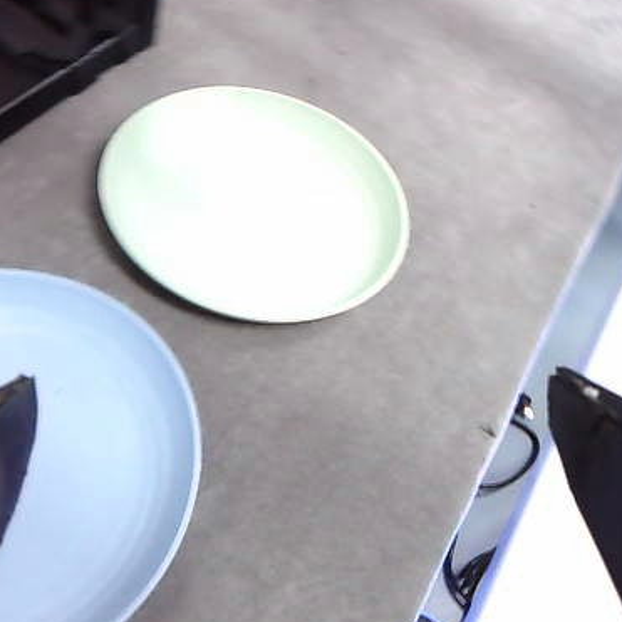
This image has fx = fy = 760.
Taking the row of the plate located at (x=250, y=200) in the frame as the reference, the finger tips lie below it.
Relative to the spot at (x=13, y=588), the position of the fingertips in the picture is higher.
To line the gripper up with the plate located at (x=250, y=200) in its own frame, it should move 3.0cm to the left and 8.0cm down.
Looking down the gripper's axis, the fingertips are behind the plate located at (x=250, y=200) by 37.6cm.
